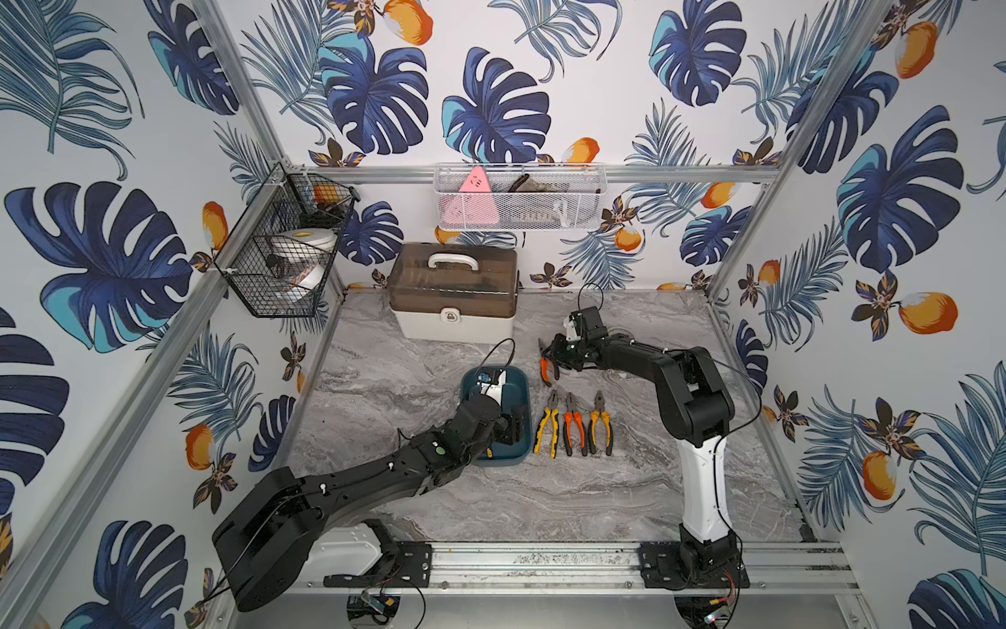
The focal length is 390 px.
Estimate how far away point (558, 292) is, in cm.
125.7
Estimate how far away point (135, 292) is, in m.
0.58
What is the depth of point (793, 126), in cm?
88.0
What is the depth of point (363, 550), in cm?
60.3
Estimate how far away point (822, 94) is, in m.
0.81
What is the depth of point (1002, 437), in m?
0.52
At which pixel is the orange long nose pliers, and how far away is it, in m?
(569, 416), 0.959 m
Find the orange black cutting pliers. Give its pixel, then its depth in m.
(600, 411), 0.962 m
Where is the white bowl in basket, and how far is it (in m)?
(294, 253), 0.818 m
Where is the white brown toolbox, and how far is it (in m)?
(440, 292), 0.952 m
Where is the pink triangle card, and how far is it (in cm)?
(472, 205), 88.5 cm
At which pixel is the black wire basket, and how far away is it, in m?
(281, 256), 0.824 m
